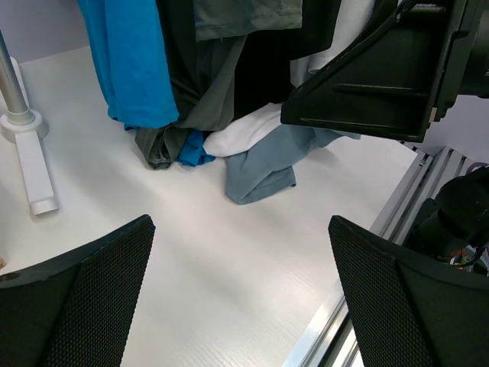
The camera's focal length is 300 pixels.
I need to know whether the blue cloth at (192, 156) is less than 73 cm from the hand's fingertips.
Yes.
